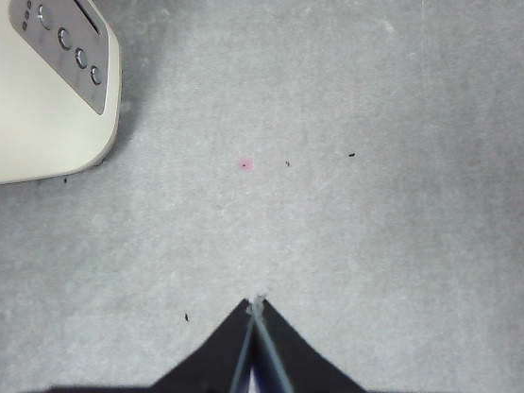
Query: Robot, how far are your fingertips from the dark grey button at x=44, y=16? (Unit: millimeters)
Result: 242
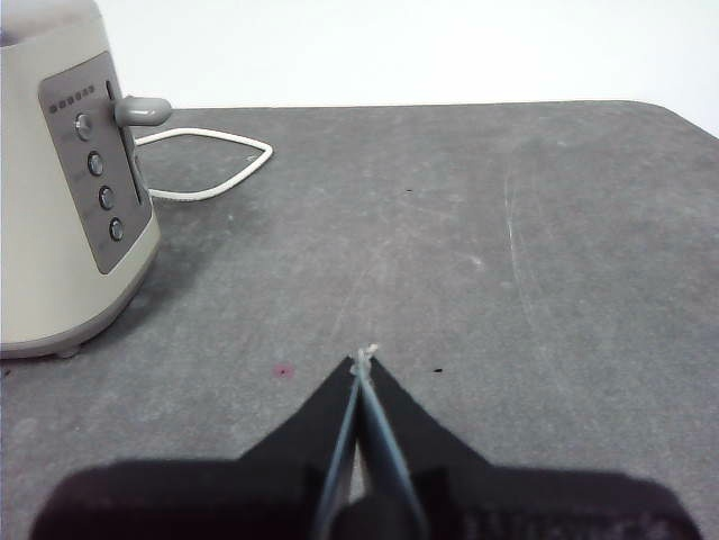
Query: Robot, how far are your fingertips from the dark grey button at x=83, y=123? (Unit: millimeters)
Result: 228
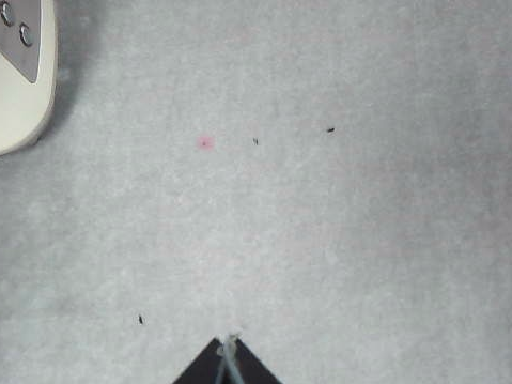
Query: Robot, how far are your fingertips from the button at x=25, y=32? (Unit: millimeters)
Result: 273
